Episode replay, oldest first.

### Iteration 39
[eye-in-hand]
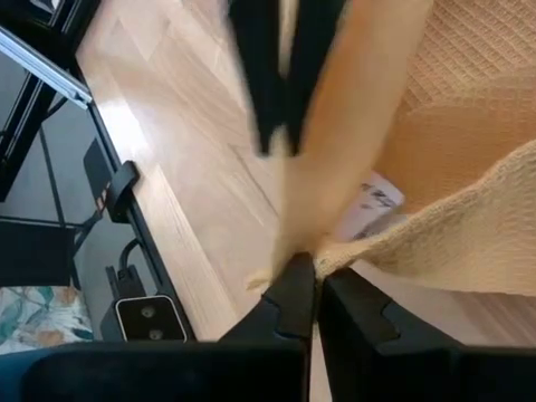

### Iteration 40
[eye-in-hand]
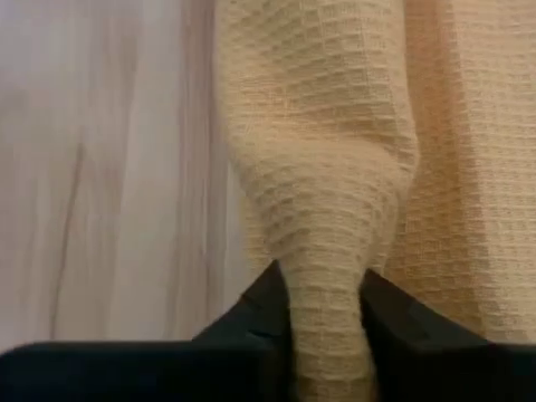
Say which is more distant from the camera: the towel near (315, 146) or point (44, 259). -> Point (44, 259)
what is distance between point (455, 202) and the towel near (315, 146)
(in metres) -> Around 0.046 m
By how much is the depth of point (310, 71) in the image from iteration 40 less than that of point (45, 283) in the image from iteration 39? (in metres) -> 1.987 m
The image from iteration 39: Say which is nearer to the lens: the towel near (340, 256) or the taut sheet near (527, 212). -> The towel
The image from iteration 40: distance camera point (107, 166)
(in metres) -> Around 0.152 m
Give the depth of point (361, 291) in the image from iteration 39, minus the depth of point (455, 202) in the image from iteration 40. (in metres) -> -0.027 m
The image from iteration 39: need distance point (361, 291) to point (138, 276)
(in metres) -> Around 0.256 m
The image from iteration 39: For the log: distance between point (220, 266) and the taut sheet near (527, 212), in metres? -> Around 0.189 m
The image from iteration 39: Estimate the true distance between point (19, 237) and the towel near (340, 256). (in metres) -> Around 2.500 m
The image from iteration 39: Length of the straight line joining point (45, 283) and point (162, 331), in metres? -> Around 2.221 m
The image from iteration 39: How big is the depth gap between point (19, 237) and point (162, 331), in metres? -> Around 1.874 m
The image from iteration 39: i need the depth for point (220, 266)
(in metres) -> Around 0.260 m
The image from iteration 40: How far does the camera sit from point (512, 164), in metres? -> Around 0.102 m
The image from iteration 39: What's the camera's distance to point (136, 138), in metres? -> Around 0.365 m
